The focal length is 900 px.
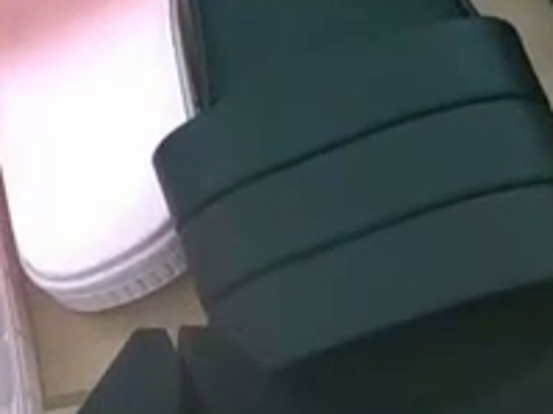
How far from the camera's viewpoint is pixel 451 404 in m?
0.247

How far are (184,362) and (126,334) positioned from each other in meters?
0.225

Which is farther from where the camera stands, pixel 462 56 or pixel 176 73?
pixel 176 73

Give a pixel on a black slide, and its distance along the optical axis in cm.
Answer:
(407,226), 24.1 cm

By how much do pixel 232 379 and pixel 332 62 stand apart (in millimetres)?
179

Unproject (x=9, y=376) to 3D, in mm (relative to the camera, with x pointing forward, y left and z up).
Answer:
(291, 89, -57)

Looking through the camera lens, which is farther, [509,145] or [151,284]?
[151,284]

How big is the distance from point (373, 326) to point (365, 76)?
0.228ft

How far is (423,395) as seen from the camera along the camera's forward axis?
24.8cm

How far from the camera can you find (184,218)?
0.260 m

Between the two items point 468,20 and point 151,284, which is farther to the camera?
point 151,284

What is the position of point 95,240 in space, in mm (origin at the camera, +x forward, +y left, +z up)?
(304, 62, -11)

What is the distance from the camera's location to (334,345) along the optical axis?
0.236 meters

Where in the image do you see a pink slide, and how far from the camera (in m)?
(43, 87), 0.349 m

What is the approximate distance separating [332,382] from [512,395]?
0.147 ft

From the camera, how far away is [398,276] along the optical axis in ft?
0.778

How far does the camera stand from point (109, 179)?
1.038 ft

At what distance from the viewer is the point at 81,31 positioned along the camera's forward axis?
34.6 centimetres

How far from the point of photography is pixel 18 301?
1.046 feet
